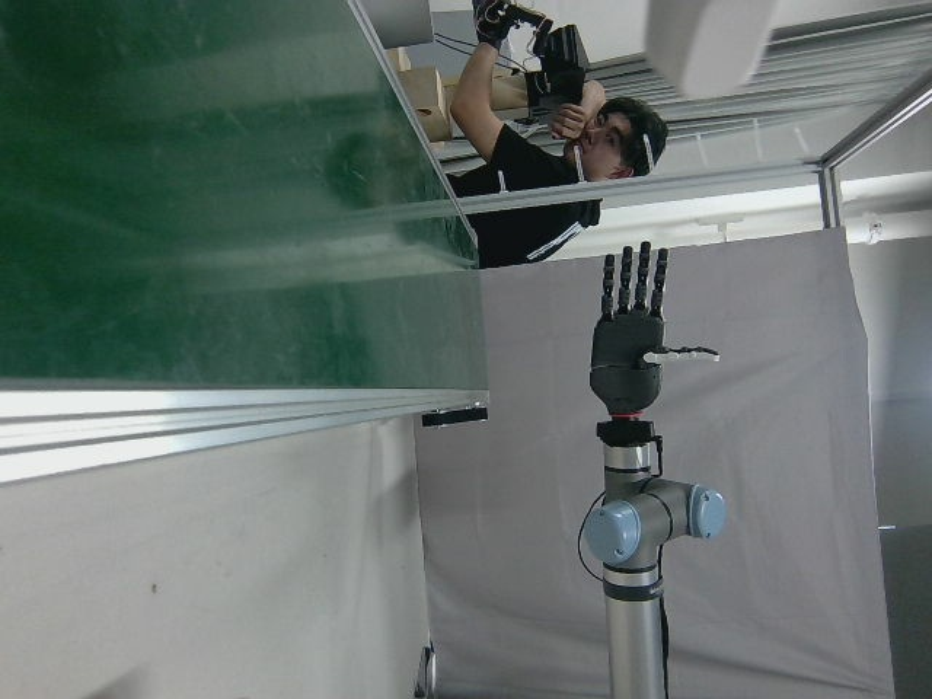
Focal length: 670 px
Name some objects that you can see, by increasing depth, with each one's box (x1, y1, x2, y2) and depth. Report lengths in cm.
black plastic part: [603, 578, 664, 601], 91.2 cm
black plastic part: [649, 249, 668, 317], 102.3 cm
black plastic part: [597, 419, 655, 447], 102.8 cm
black plastic part: [590, 315, 664, 415], 103.5 cm
black plastic part: [632, 242, 651, 315], 103.8 cm
black plastic part: [601, 255, 615, 320], 104.7 cm
grey curtain: [416, 230, 893, 699], 132.7 cm
black plastic part: [540, 25, 590, 74], 167.9 cm
black plastic part: [526, 68, 585, 121], 183.8 cm

